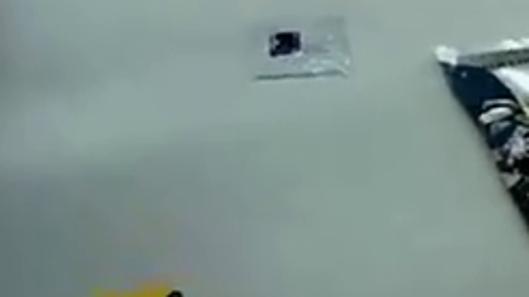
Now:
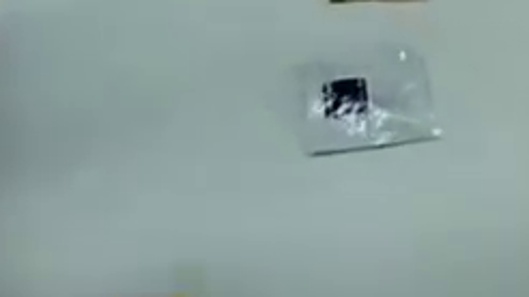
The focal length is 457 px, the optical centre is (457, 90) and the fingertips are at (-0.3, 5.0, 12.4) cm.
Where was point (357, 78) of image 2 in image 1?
[294, 31]
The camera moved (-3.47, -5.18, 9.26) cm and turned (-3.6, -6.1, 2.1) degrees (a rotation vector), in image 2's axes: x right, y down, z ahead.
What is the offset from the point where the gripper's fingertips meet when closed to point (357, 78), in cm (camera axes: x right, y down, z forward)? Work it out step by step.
In image 1: (294, 31)
Lens distortion: small
Corrected for the turn = (294, 31) rotated by (3.6, 6.1, -2.1) degrees = (343, 9)
Disparity in y = 9 - 78 = -69 px
Pixels from centre = 9 - 90 = -81 px
Depth = (focal length · move down - pixels from centre · move ahead) / disparity = (457 · (-5.18) - (-81) · 9.26) / (-69) = (-2367.26 - (-750.06)) / (-69) = -1617.2 / (-69) = 23.4 cm
Right of the camera = (x - centre x) · depth / focal length = (357 - 457) · 23.4 / 457 = -5.1 cm
Down from the camera = (y - centre y) · depth / focal length = (78 - 90) · 23.4 / 457 = -0.6 cm
Offset = (right, down, depth) - fingertips = (-5.1, -0.6, 23.4) - (-0.3, 5.0, 12.4) = (-4.8, -5.6, 11.0) cm
Between the fingers? no
